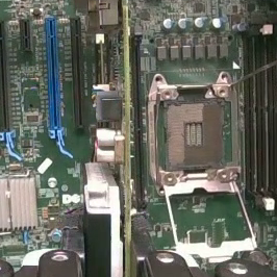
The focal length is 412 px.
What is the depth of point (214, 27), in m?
0.340
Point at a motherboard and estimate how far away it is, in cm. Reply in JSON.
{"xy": [28, 98], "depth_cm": 34.2}
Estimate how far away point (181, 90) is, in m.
0.344
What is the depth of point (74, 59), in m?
0.338
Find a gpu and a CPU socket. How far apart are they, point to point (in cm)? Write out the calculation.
Gpu: at (102, 249), depth ~ 12.7 cm
CPU socket: at (194, 130), depth ~ 34.7 cm
Gap in the image plane ~ 9.2 cm
Depth gap = 34.7 - 12.7 = 22.0 cm
Distance = sqrt(gap in the image plane**2 + depth gap**2) = sqrt(9.2**2 + 22.0**2) = 23.8 cm
